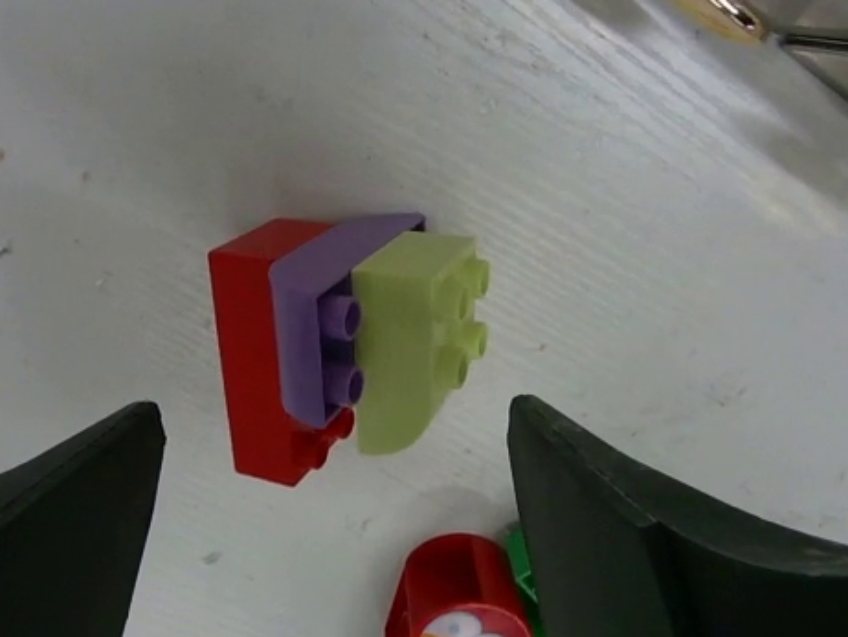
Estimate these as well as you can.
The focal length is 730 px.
Moving the gripper 0.033 meters ahead, are its fingertips left short of the green lego at (419, 342)?
=> No.
which direction in depth does the purple brick at (316, 311) travel to get to the chunky red lego at (456, 628): farther from the camera or closer to it?
=> Farther.
Does the green lego at (419, 342) fall outside a 0.03 meters band around the gripper's pointing axis? (Note: this means strictly more than that distance away.)
=> No.
Looking at this image, is the chunky red lego at (456, 628) placed to the right or the left of the purple brick at (316, 311)?
=> Right.
Tell me if the chunky red lego at (456, 628) is up or down from the purple brick at (316, 311) in this photo.
=> Down.
